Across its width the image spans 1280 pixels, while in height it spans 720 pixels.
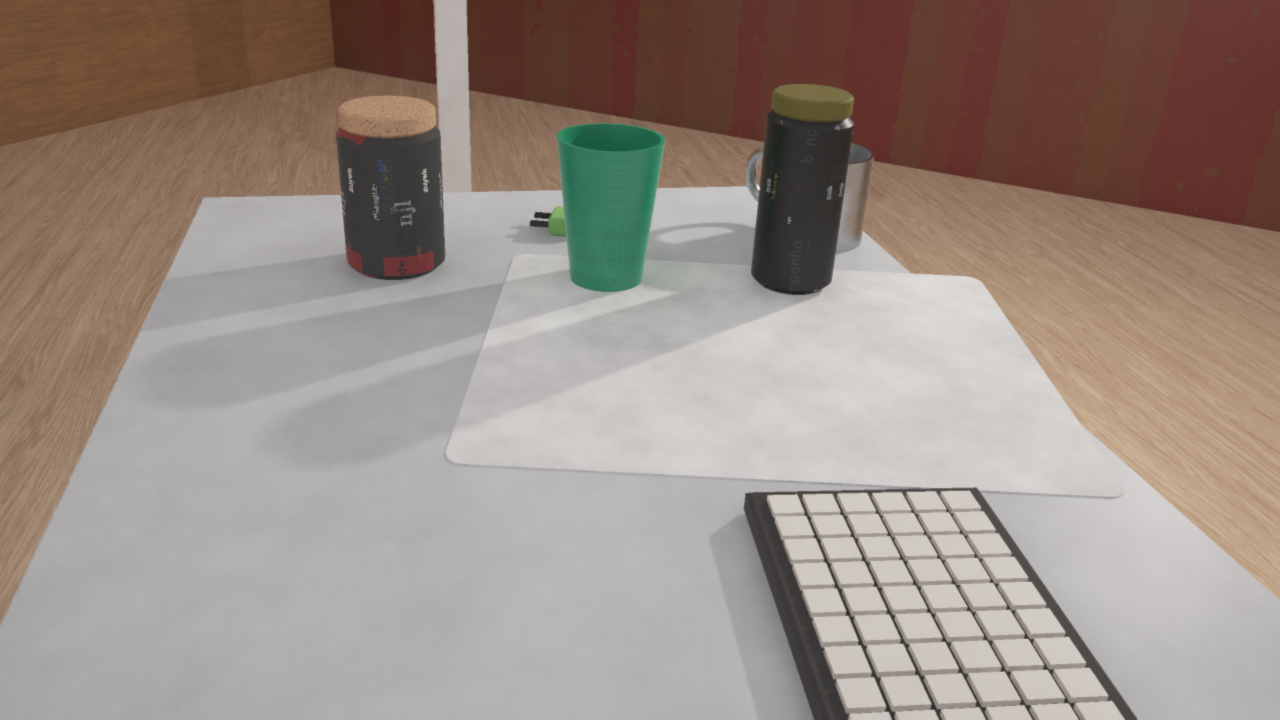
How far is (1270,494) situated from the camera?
191.3cm

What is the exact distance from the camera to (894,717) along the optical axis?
1.379 ft

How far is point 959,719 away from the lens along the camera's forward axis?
41.7cm

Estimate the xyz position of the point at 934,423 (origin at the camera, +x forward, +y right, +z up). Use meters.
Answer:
(0.660, 0.185, -0.040)

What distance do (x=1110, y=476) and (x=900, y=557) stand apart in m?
0.181

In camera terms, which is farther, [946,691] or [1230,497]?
[1230,497]

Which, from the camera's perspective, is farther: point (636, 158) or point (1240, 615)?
point (636, 158)

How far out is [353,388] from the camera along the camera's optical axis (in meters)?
0.666

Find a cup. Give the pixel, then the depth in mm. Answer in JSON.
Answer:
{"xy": [608, 201], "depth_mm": 778}

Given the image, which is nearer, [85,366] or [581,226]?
[581,226]

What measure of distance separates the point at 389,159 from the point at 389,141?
13mm

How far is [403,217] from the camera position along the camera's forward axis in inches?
31.35

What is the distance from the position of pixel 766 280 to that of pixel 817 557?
361 mm

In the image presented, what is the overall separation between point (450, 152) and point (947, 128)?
1.705 m

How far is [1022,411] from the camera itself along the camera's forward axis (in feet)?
2.228

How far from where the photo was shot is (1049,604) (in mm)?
487

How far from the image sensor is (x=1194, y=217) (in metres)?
3.345

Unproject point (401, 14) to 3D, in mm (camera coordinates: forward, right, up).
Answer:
(4425, -1006, 1458)
